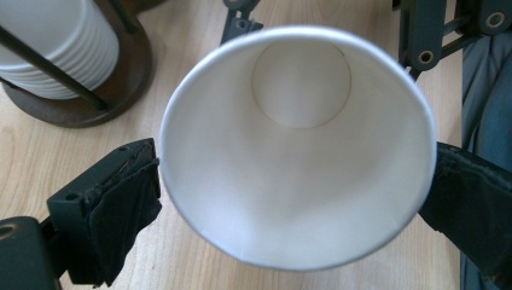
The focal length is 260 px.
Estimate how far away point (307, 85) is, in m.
0.13
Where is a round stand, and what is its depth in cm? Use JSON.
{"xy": [71, 112], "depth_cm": 18.7}
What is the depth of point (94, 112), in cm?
18.9
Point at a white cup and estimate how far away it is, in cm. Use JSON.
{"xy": [297, 133], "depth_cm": 14.0}
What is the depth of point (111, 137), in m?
0.20
